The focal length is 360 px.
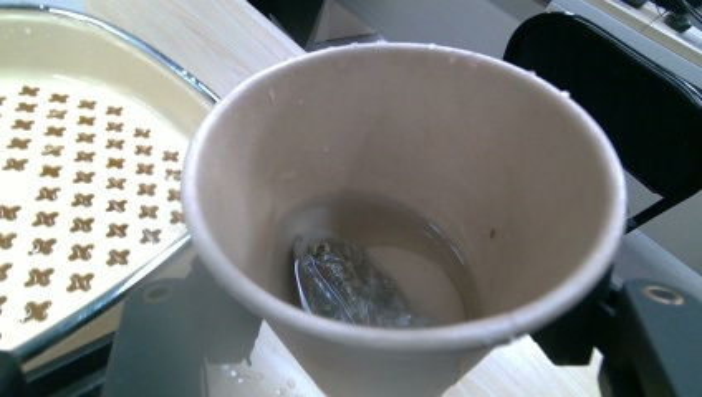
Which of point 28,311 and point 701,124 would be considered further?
point 701,124

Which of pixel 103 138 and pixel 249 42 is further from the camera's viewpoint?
pixel 249 42

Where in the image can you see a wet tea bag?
(348, 285)

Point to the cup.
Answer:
(398, 166)

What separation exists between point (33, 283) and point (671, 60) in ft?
4.68

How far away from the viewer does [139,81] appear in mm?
163

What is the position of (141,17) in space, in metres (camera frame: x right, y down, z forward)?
(-0.232, -0.201, 0.397)

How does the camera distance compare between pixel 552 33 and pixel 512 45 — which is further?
pixel 512 45

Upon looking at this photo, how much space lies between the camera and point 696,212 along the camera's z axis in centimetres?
116.6

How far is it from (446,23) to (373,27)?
1.239 feet

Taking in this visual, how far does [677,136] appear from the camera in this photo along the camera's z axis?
577mm

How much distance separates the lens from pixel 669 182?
61.8 cm

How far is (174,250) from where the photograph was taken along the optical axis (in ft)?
0.42

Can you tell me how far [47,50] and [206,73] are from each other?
0.22 m

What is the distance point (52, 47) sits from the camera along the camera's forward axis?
15.8 cm

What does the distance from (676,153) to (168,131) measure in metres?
0.75

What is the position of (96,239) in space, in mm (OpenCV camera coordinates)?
(-88, 14, 124)

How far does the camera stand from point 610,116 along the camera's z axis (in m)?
0.66

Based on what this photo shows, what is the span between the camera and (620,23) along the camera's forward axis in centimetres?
105.4
